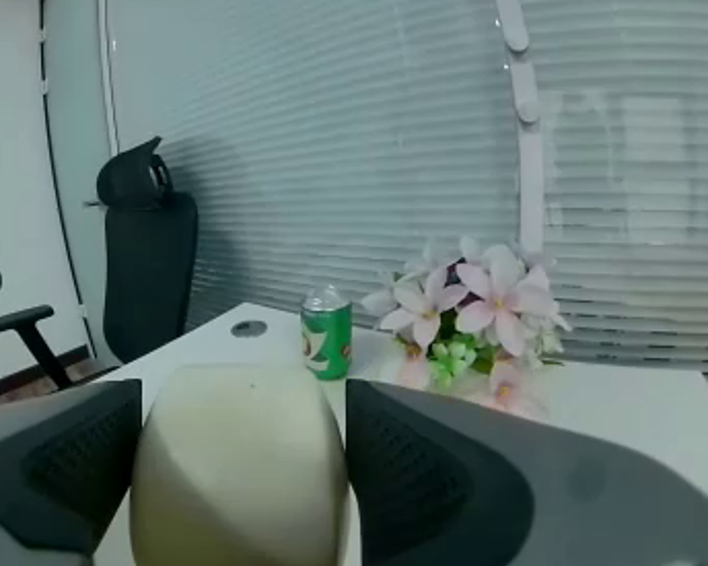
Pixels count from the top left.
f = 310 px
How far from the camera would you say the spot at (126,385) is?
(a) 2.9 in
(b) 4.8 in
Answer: a
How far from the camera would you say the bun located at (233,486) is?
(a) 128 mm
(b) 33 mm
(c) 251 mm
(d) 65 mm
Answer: d
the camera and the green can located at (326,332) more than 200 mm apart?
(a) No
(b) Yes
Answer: b
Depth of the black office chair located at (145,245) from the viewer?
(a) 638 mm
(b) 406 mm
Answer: a
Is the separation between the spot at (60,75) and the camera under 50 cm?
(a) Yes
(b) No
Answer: b
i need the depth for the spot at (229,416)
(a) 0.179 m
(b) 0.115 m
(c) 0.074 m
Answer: c
